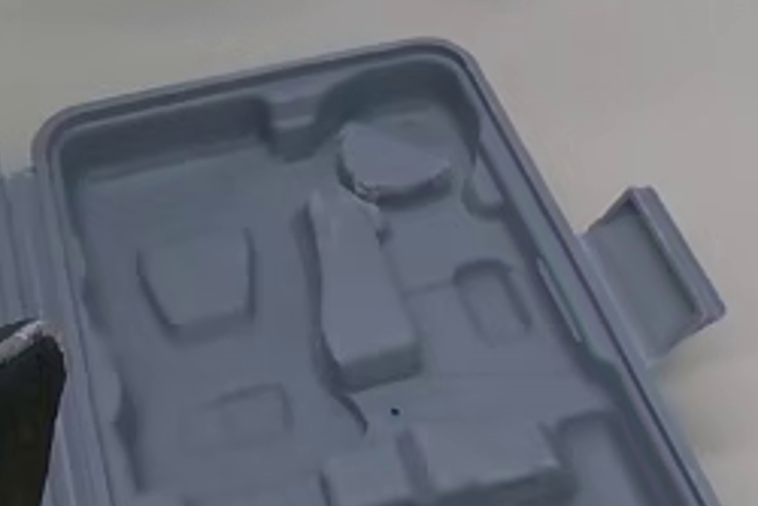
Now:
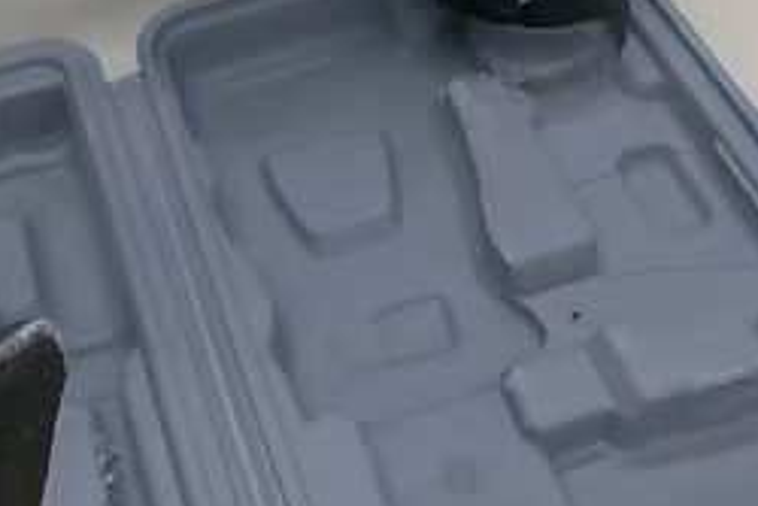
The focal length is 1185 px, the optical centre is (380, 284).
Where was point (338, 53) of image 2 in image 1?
[219, 158]
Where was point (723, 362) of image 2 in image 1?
[511, 461]
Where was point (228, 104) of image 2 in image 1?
[115, 200]
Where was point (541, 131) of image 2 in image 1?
[385, 243]
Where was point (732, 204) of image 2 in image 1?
[549, 318]
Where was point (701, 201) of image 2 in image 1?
[524, 314]
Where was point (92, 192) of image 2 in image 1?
out of view
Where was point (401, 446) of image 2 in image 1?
out of view
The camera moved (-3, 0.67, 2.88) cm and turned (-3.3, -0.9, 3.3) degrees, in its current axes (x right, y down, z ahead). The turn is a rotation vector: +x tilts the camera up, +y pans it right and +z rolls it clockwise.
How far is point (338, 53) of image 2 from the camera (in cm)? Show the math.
Same point in image 1: (219, 158)
Lens distortion: small
Without the rotation = (219, 158) rotated by (3.3, 0.9, -3.3) degrees = (228, 98)
Disparity in x = 228 - 338 = -110 px
Pixels from centre = 228 - 380 = -152 px
Depth = (focal length * move right - pixels from centre * move ahead) / disparity = (1185 * (-3) - (-152) * 2.88) / (-110) = (-3555 - (-437.76)) / (-110) = -3117.24 / (-110) = 28.3 cm
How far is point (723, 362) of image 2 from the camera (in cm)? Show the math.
Same point in image 1: (511, 461)
Lens distortion: small
Without the rotation = (511, 461) rotated by (3.3, 0.9, -3.3) degrees = (537, 384)
Disparity in x = 537 - 723 = -186 px
Pixels from centre = 537 - 380 = 157 px
Depth = (focal length * move right - pixels from centre * move ahead) / disparity = (1185 * (-3) - 157 * 2.88) / (-186) = (-3555 - 452.16) / (-186) = -4007.16 / (-186) = 21.5 cm
